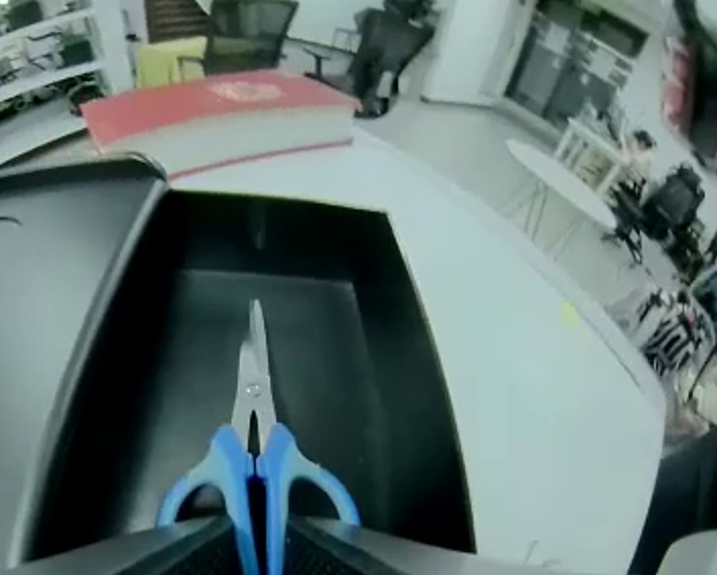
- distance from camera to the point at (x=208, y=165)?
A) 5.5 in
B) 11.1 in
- B
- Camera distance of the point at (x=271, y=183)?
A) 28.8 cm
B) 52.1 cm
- A
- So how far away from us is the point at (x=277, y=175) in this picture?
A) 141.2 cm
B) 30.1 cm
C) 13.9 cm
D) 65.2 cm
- B
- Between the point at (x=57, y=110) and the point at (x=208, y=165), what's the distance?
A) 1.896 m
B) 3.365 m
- B
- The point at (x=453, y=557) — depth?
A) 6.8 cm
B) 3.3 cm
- A
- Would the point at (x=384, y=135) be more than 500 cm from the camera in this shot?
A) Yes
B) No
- B
